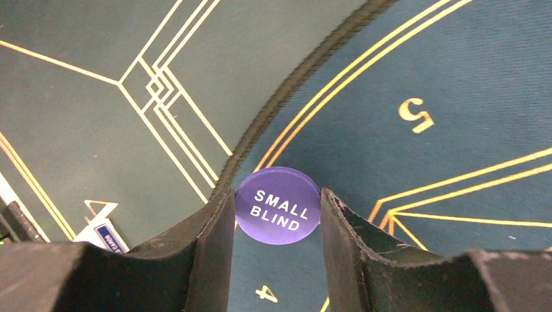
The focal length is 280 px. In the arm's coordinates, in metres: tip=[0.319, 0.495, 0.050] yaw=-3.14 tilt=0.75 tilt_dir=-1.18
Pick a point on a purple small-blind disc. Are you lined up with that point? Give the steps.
Purple small-blind disc: at (276, 193)
Spot straight below the gripper: (277, 209)
Error right in the image ≈ 0.000 m
Error up in the image ≈ 0.009 m
Image right, in the arm's axes = (cos(yaw), sin(yaw)) = (cos(-3.14), sin(-3.14)) = (-1.000, -0.002)
Image up, in the arm's axes = (-sin(yaw), cos(yaw)) = (0.002, -1.000)
Move = error right * image right + error up * image up = 0.000 * (-1.000, -0.002) + 0.009 * (0.002, -1.000) = (0.000, -0.009) m
Goal = tip + move = (0.319, 0.495) + (0.000, -0.009) = (0.319, 0.486) m
Length of the move = sqrt(0.000^2 + (-0.009)^2) = 0.009 m
Lined up (within 0.02 m)? 0.009 < 0.02, so yes
